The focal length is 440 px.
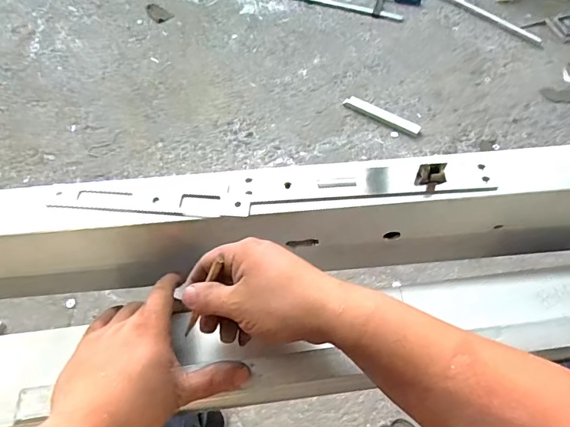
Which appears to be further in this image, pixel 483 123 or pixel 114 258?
pixel 483 123

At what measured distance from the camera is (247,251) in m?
0.337

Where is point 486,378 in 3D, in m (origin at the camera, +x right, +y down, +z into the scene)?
(0.118, 0.097, 0.257)

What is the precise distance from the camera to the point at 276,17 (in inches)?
62.31

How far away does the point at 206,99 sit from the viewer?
132.8cm

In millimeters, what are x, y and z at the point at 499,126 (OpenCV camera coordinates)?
(621, -253, 1243)

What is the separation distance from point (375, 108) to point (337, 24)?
46.3 cm

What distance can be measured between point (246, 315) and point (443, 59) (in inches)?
54.27

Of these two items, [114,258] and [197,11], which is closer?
[114,258]

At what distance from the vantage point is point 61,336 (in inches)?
17.35

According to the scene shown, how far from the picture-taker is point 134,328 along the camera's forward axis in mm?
361

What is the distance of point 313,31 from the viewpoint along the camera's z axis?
1.529 metres

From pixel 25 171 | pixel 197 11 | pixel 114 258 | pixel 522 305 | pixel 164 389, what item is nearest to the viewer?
pixel 164 389

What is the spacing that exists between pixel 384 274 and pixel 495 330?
60.0cm

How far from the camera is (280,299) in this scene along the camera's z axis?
309 mm

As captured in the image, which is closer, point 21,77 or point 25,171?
point 25,171

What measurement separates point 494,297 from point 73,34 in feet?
5.461

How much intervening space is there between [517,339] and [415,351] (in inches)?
6.10

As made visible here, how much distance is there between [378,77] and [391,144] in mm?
299

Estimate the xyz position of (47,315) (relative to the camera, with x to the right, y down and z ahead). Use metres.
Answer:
(-0.515, 0.220, 0.966)

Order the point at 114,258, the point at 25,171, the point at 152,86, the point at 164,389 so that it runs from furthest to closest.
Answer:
the point at 152,86, the point at 25,171, the point at 114,258, the point at 164,389

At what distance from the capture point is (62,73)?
144.3 cm

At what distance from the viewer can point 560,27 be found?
154.9 cm
